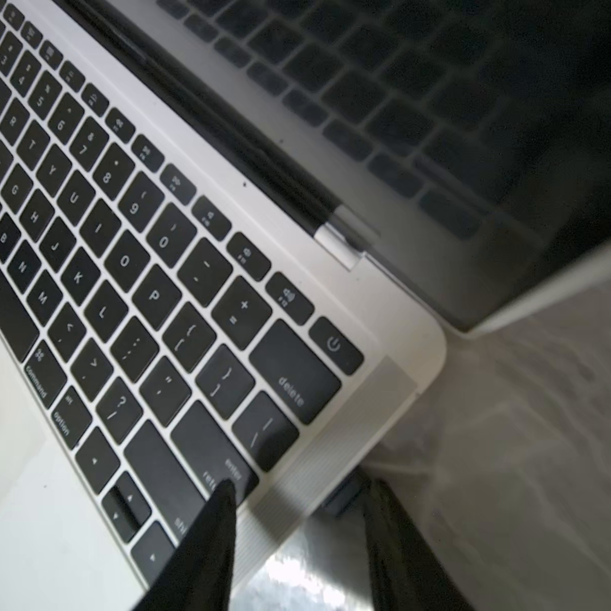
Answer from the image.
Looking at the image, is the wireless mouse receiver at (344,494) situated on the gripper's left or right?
right
